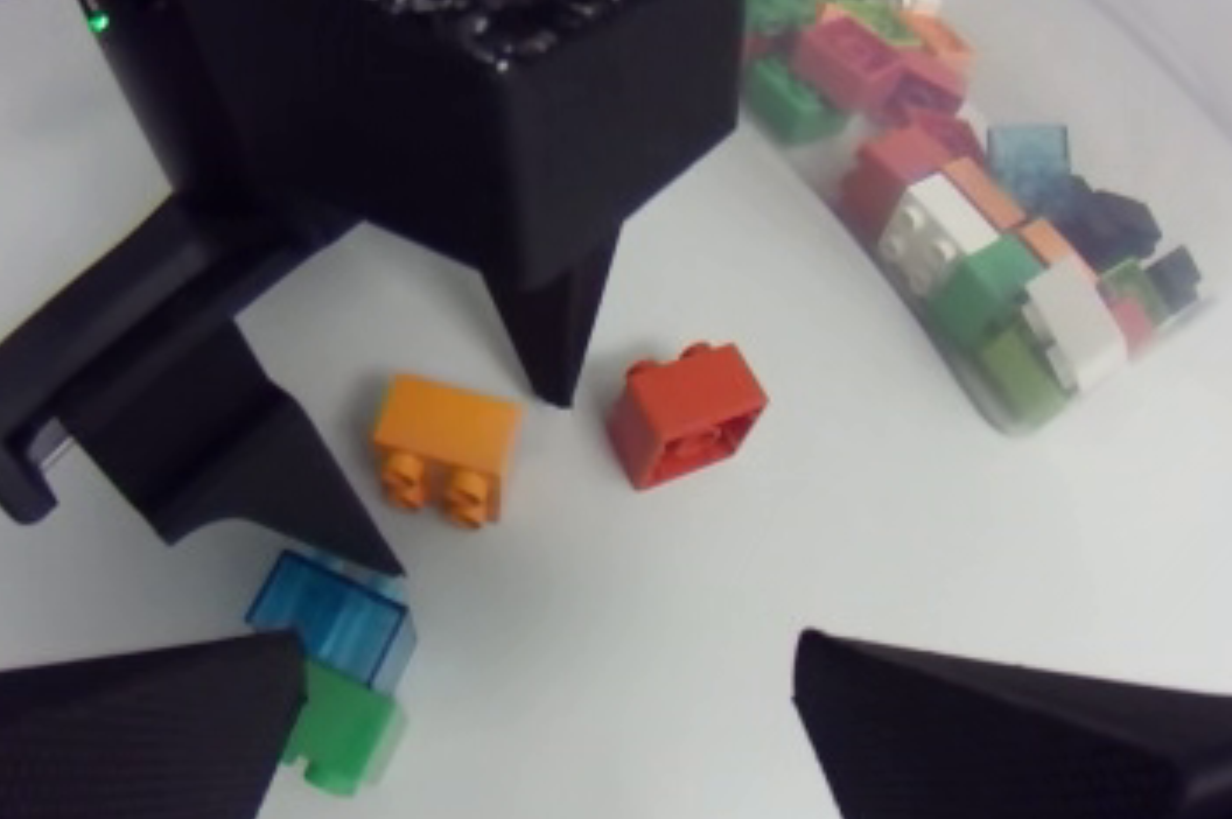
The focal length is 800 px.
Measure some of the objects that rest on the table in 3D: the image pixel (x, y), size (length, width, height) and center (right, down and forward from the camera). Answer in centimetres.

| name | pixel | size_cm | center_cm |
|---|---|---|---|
| orange toy brick | [449, 446] | [3.1, 2.5, 3.1] | [-4.2, 1.3, 19.3] |
| orange toy brick | [694, 411] | [3.4, 2.2, 3.2] | [1.7, 0.4, 20.8] |

